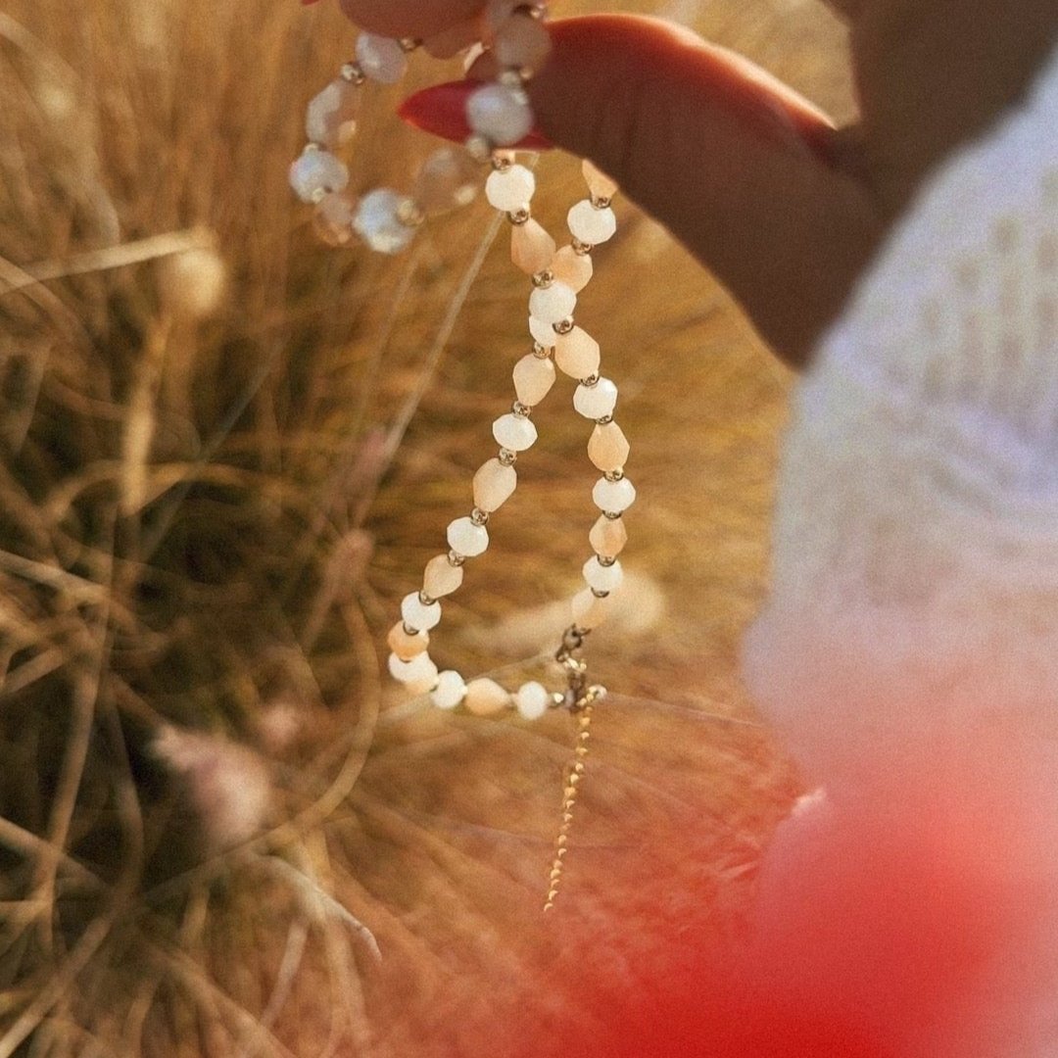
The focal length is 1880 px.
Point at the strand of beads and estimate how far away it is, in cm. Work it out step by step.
Location: (519, 437)
Edges: (486, 712), (587, 167)
Size in the image = √((587 - 486)² + (712 - 167)²) = 554 px
Actual size ≈ 9.8 cm
Distance = focal length × actual size / size in the image = 1880 × 9.8 / 554 = 33.3 cm
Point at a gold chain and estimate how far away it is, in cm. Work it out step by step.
Location: (576, 769)
Edges: (551, 909), (584, 632)
Size in the image = √((584 - 551)² + (909 - 632)²) = 279 px
Actual size ≈ 5.3 cm
Distance = focal length × actual size / size in the image = 1880 × 5.3 / 279 = 35.7 cm
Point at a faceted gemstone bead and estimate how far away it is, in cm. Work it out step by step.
Location: (333, 115)
Edges: (319, 144), (348, 80)
Size in the image = √((348 - 319)² + (144 - 80)²) = 70 px
Actual size ≈ 1.2 cm
Distance = focal length × actual size / size in the image = 1880 × 1.2 / 70 = 32.2 cm
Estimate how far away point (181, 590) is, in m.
0.40
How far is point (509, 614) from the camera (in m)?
0.39
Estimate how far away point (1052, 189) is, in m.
0.27
